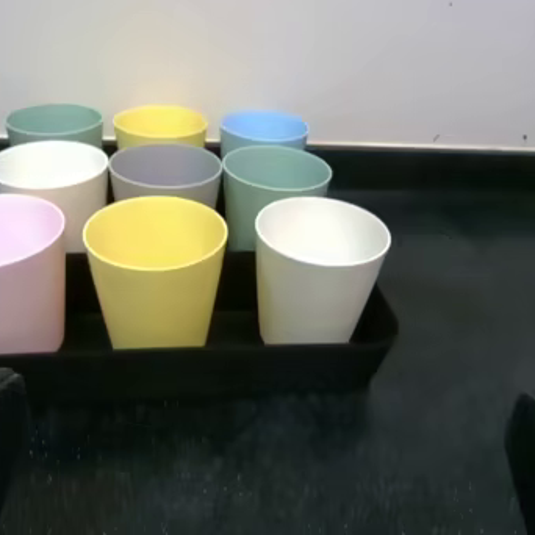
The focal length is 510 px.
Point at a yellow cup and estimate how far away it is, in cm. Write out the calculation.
Position in the image: (155, 236)
Edge pixels: (154, 197), (154, 346)
Apparent span = 346 − 197 = 149 px
Actual span ≈ 8.4 cm
Depth = focal length × actual span / apparent span = 510 × 8.4 / 149 = 28.8 cm
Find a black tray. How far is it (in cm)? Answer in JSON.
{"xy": [236, 368], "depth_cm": 27.3}
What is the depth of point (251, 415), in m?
0.28
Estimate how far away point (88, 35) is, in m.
0.43
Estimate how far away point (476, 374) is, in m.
0.32
